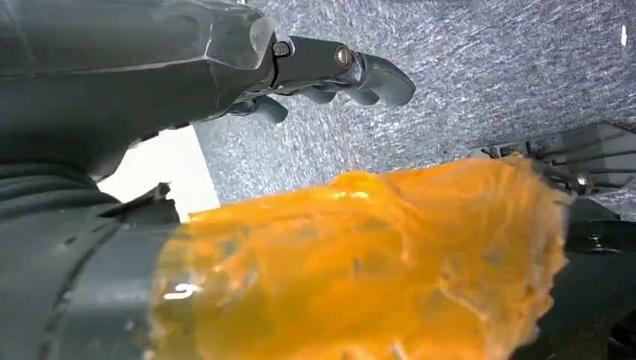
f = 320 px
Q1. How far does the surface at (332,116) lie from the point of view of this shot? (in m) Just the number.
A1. 0.866

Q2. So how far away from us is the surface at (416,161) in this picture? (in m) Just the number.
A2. 0.726

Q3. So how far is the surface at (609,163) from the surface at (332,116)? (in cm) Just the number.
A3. 58.1

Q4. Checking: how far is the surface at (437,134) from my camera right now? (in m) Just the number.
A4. 0.674

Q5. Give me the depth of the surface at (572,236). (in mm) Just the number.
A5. 217

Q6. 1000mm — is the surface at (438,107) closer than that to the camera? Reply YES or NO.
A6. YES

